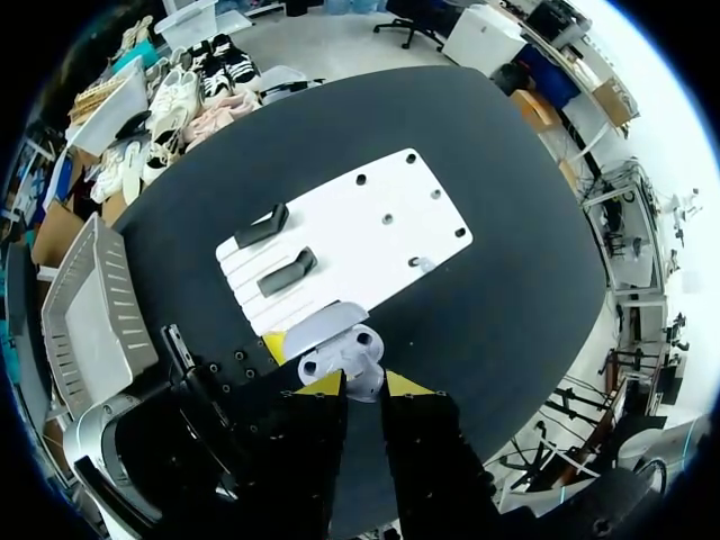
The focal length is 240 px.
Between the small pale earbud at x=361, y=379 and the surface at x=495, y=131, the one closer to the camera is the small pale earbud at x=361, y=379.
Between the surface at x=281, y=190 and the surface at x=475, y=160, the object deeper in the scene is the surface at x=475, y=160.
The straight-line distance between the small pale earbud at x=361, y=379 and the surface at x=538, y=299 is 36.6 cm.
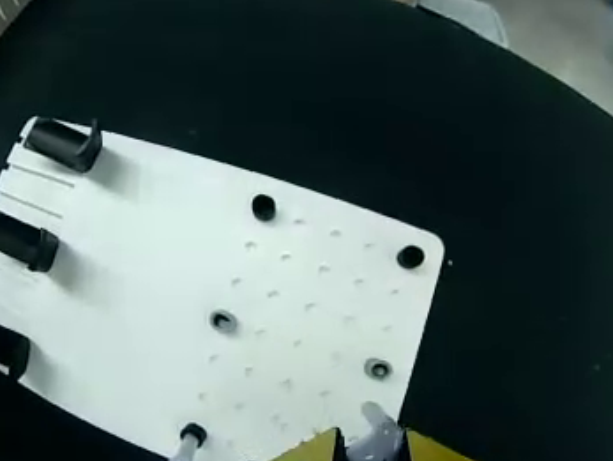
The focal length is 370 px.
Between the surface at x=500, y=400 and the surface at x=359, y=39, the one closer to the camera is the surface at x=500, y=400.
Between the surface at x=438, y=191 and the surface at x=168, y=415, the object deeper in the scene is the surface at x=438, y=191.
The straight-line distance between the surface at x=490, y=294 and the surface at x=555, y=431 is 10.9 cm.
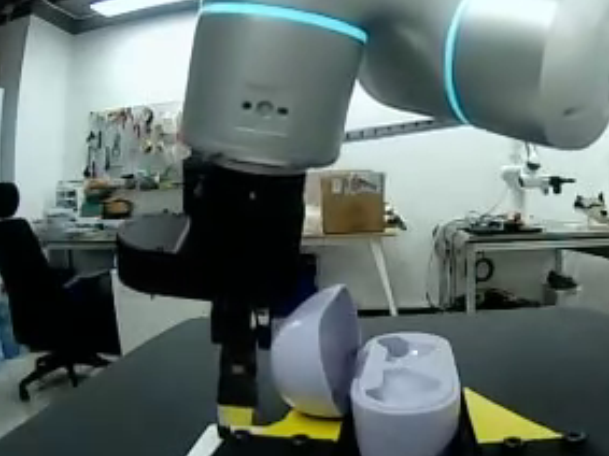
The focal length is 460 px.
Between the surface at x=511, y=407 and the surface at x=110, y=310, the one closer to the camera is the surface at x=511, y=407.
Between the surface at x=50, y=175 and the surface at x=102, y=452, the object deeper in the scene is the surface at x=50, y=175.
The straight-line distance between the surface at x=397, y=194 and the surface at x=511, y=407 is 276.2 cm.
